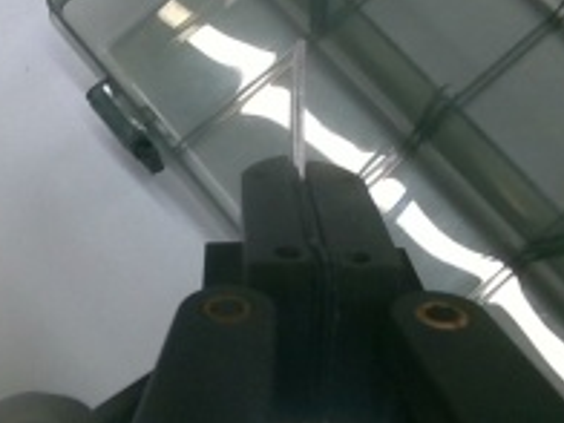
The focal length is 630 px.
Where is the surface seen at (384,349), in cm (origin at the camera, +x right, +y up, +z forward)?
(1.2, -1.6, 7.5)

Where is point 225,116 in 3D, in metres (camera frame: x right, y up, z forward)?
(-0.019, 0.032, 0.205)

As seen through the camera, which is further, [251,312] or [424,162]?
[424,162]

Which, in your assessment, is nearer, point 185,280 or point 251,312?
point 251,312

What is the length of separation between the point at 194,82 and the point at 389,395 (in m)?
0.15

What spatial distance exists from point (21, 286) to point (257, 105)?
9.8cm

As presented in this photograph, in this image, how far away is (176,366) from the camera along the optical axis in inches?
2.46

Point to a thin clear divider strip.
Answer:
(297, 113)

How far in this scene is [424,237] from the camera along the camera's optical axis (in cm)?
19.6

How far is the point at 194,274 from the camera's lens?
200 millimetres

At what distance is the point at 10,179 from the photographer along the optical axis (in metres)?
0.21

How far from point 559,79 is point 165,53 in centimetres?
12.8

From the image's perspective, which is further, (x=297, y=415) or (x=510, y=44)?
(x=510, y=44)

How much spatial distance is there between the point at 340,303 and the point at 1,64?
0.18 m

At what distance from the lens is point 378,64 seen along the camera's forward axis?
7.78 inches

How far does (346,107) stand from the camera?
0.20 meters

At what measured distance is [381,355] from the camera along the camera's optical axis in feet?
0.26

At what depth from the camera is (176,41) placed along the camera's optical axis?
0.21m
